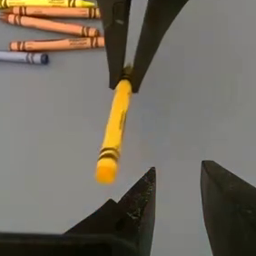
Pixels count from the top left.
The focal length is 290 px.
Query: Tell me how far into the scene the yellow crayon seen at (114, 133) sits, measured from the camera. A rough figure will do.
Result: Somewhere near 14 centimeters.
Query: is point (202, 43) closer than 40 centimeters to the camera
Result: Yes.
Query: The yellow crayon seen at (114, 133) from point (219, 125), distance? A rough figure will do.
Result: About 12 centimeters, straight-line.
